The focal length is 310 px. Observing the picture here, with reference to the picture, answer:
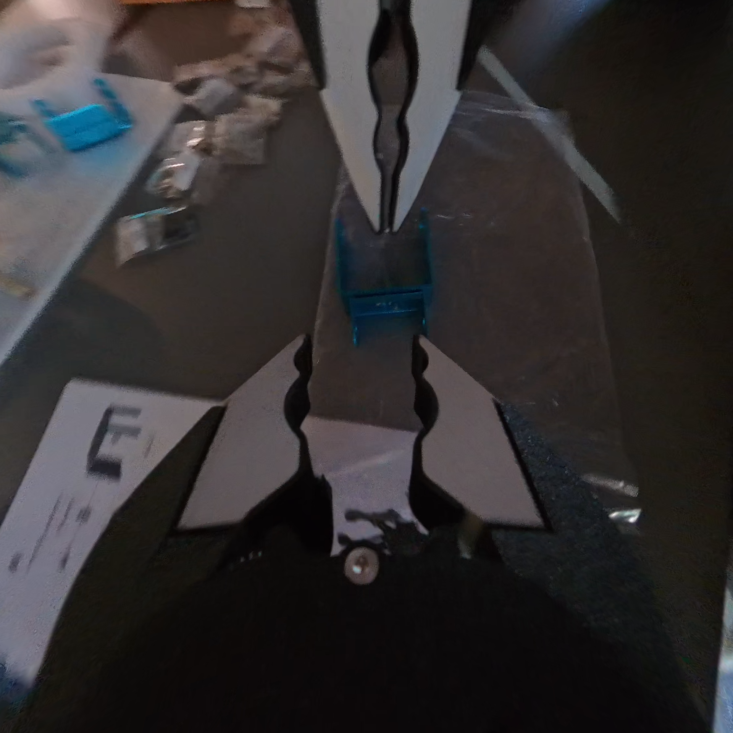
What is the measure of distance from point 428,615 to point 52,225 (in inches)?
13.91

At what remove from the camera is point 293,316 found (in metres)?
0.205

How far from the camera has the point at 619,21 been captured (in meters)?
0.266

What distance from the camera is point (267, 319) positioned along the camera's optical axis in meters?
0.206

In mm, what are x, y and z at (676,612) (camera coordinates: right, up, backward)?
(143, -113, -141)

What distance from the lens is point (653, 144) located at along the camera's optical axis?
0.223 metres

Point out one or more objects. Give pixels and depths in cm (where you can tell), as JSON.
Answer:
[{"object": "small blue metal U-bracket", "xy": [384, 301], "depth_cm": 18.3}, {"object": "clear plastic bag", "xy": [515, 277]}]

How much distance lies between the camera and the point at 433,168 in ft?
0.765

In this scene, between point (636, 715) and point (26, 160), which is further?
point (26, 160)

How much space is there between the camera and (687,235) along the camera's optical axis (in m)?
0.199

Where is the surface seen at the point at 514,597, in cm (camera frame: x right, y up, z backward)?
(2.3, -3.6, -4.8)

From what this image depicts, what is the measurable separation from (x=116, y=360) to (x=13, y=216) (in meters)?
0.171

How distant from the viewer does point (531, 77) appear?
254 mm

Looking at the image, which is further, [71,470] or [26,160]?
[26,160]

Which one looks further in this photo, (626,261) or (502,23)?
(502,23)

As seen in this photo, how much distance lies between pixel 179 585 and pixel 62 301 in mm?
269

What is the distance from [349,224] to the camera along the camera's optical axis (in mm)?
224

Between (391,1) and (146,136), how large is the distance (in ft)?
0.784
